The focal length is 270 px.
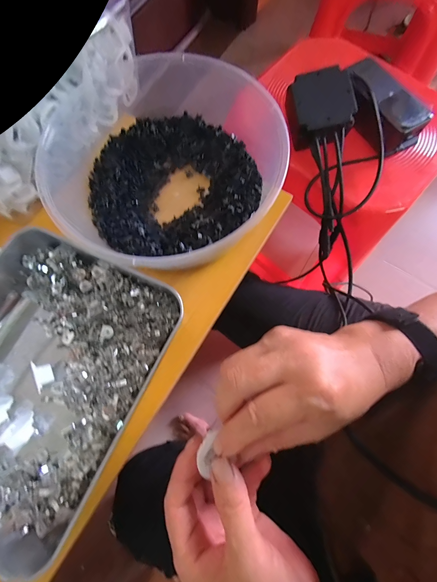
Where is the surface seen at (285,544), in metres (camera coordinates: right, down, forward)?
(0.047, 0.177, 0.186)

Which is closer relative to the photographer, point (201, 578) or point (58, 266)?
point (201, 578)

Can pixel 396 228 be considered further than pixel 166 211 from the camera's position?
Yes

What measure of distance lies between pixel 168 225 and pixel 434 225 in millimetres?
1212

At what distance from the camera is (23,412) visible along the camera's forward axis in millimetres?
276

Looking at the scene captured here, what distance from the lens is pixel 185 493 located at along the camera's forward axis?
0.179 meters

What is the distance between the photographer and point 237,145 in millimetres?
330

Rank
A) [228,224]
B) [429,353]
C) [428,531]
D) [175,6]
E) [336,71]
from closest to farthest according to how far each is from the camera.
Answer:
[428,531], [429,353], [228,224], [336,71], [175,6]

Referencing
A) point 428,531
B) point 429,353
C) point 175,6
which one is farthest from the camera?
point 175,6

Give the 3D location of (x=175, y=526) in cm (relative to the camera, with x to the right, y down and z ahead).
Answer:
(-2.8, 15.3, 17.4)

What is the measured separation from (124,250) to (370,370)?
0.831 feet

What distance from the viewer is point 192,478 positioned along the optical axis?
0.181 m

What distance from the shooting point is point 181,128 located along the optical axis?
0.336 metres

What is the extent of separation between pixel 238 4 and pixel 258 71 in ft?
0.897

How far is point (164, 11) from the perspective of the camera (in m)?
1.011

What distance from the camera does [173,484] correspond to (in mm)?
181

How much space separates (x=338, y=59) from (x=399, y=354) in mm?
563

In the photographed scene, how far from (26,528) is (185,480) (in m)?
0.175

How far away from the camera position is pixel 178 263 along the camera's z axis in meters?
0.234

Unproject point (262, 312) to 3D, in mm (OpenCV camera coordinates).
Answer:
(68, 33, 414)

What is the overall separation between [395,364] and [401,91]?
14.83 inches

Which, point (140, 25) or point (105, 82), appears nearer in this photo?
point (105, 82)

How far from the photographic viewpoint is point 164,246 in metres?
0.297
